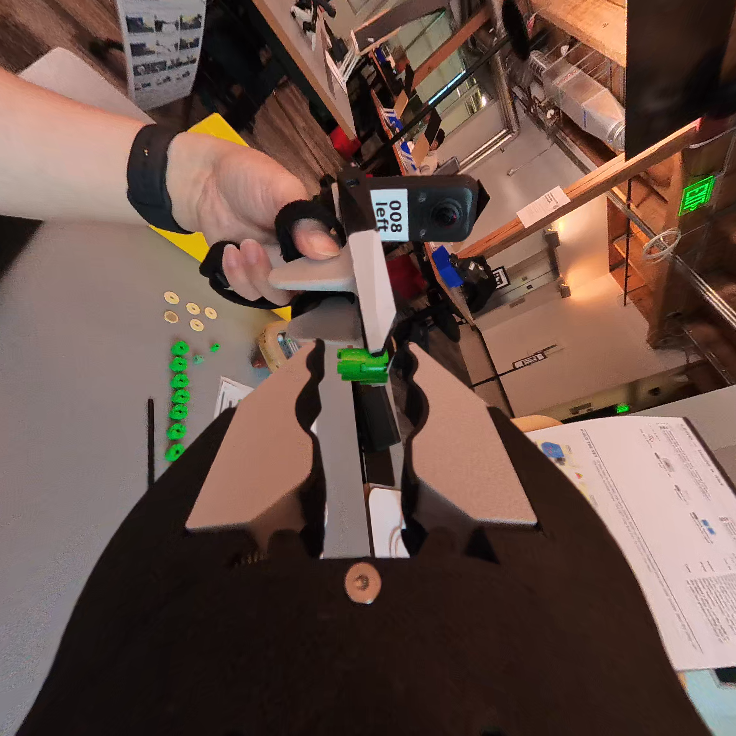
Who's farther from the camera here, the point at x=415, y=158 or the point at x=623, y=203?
That would be the point at x=623, y=203.

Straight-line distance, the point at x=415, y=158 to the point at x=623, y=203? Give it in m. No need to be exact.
That's roughly 3.4 m.

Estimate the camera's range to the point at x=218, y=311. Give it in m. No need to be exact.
It's about 0.5 m away.

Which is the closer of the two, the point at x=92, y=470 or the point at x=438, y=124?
The point at x=92, y=470 sits closer.

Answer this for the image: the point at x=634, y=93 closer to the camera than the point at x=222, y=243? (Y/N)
N.

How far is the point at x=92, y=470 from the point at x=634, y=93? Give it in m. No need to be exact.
3.7 m

